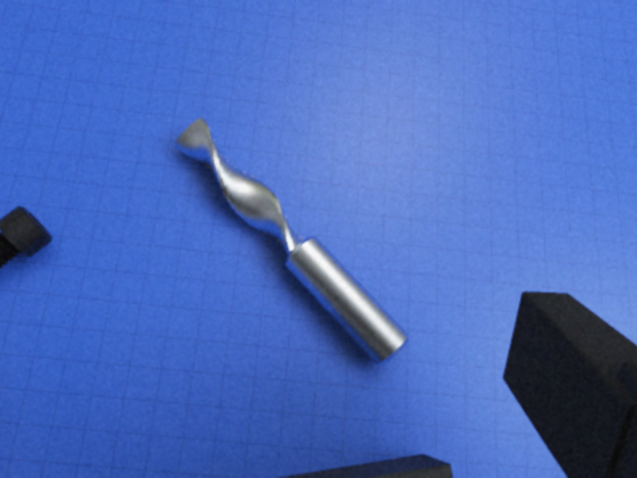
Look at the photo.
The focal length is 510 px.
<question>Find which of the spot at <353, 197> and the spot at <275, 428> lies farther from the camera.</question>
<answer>the spot at <353, 197></answer>
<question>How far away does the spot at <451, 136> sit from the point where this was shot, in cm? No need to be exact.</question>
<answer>16 centimeters</answer>
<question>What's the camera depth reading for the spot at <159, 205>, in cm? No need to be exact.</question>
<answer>15 centimeters</answer>
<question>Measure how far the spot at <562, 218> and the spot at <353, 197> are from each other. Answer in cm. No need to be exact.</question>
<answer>6 centimeters</answer>
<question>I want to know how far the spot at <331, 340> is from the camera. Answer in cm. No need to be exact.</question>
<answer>14 centimeters</answer>
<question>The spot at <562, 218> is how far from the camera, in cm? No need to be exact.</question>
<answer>16 centimeters</answer>
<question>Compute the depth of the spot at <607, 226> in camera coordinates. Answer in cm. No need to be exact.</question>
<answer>16 centimeters</answer>
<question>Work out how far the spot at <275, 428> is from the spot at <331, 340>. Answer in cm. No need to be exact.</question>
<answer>3 centimeters</answer>
